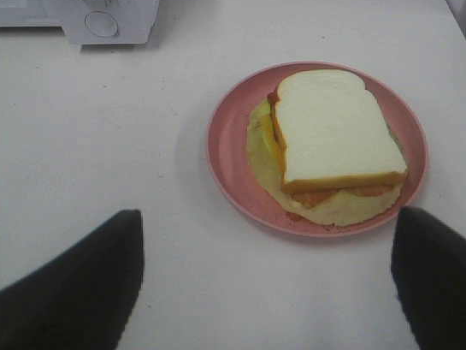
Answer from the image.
Which way should the end effector shift to line up with the sandwich near (333, 132), left or right?

right

From the fingertips, how far forward (along the gripper axis) is the round pink plate near (227, 154)? (in centimetres) Roughly is fine. Leave out the unit.

28

How far does the hand have to reach forward to get level with the sandwich near (333, 132)? (in centimetres) Roughly is fine. Leave out the unit.

26

gripper has to go left to reach the round pink plate near (227, 154)?

yep

